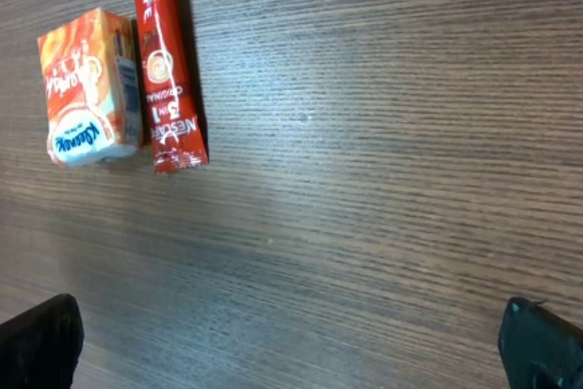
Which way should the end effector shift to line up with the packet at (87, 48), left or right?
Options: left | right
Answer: left
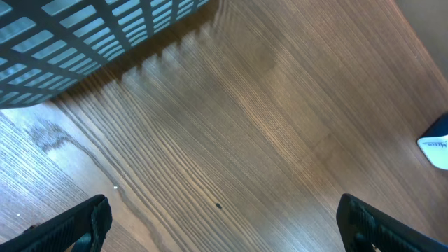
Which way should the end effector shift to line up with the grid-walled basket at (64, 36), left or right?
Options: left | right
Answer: left
